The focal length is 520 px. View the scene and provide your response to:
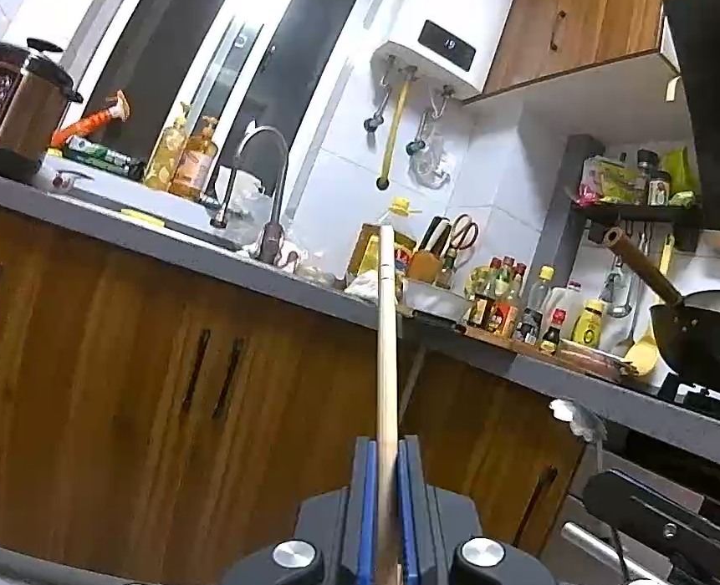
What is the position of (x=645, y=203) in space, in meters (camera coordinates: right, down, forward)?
(0.740, -0.245, 1.185)

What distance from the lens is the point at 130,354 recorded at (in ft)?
2.773

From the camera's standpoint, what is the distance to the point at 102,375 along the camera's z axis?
0.826 m

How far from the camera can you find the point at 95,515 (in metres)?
0.837

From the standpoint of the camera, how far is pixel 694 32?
0.872 meters

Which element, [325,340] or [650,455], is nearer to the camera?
[650,455]

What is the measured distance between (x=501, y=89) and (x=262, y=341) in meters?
1.072

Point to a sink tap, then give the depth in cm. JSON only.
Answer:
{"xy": [280, 186], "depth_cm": 145.5}

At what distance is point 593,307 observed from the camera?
1304 mm

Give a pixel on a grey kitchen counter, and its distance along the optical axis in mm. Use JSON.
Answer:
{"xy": [97, 213], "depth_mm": 779}

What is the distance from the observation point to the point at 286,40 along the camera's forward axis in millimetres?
1594

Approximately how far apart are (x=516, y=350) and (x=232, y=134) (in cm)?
117.1

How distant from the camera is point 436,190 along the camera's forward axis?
1655 millimetres

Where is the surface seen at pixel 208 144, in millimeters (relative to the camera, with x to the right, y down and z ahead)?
(-456, -450, 1465)

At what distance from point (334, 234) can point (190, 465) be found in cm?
83.9

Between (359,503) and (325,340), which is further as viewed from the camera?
(325,340)

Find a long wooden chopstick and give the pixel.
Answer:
[387, 334]

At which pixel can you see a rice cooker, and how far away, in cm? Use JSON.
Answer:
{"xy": [9, 104], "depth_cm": 78.4}

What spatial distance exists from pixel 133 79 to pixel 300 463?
123.7cm

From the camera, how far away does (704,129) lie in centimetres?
94.2

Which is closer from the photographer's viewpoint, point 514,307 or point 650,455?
point 650,455
